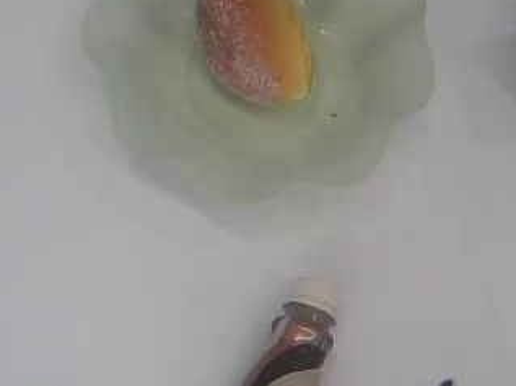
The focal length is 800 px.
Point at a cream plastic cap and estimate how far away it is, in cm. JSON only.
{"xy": [310, 292], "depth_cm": 46.5}
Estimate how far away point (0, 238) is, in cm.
50.5
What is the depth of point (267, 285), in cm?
50.6
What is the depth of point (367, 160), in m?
0.481
